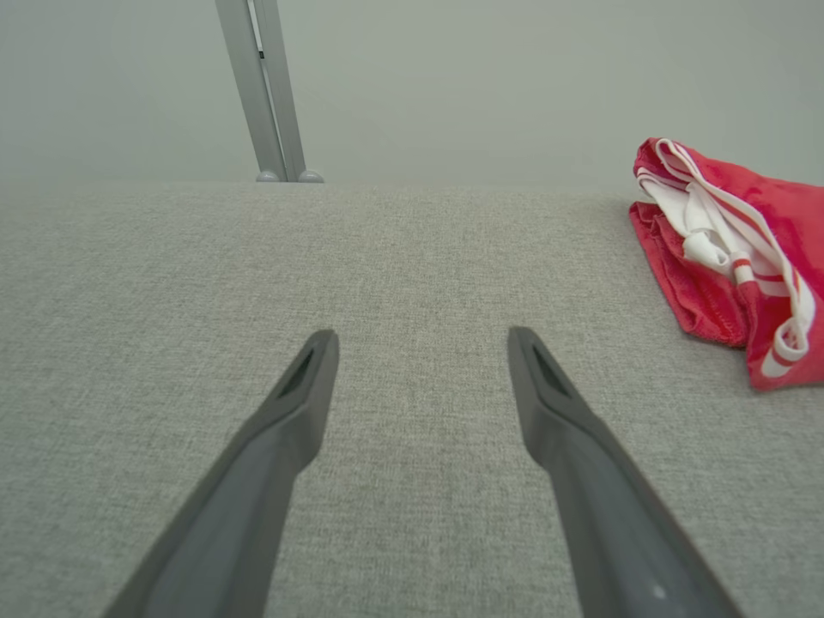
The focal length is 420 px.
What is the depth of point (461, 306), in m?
0.206
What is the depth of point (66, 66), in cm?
57.0
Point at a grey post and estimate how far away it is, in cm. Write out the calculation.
Pixel: (261, 87)
Edges: (240, 97), (290, 85)
Size in the image = √((290 - 240)² + (97 - 85)²) = 51 px
Actual size ≈ 7.5 cm
Distance = focal length · actual size / size in the image = 420 · 7.5 / 51 = 61.8 cm
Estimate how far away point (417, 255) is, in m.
0.243
